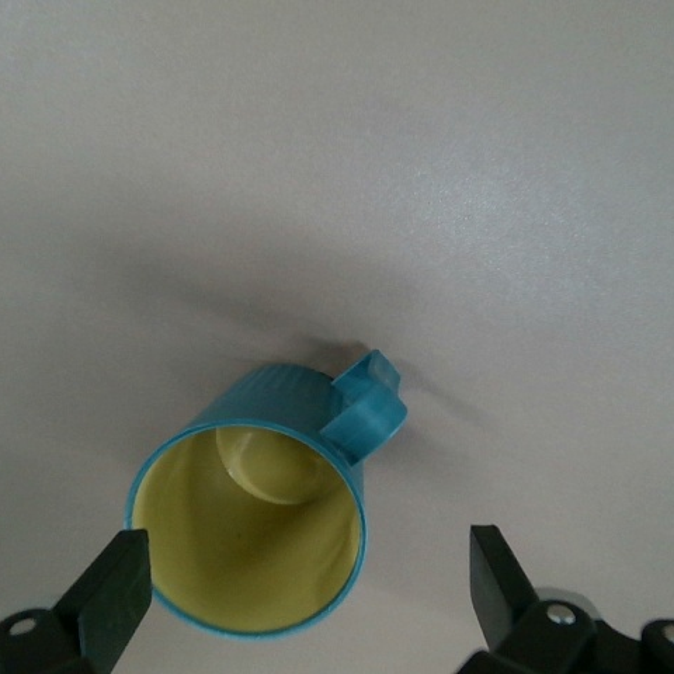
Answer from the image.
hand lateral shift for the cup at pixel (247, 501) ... left: 0.037 m
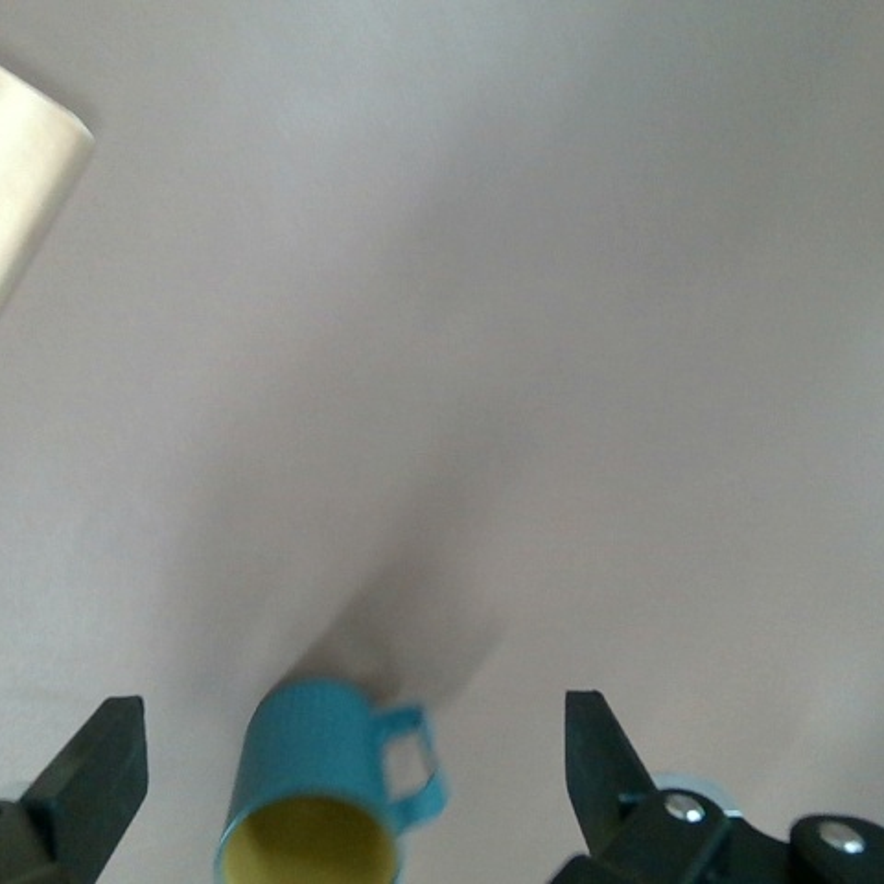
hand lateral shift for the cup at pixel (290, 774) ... left: 0.037 m
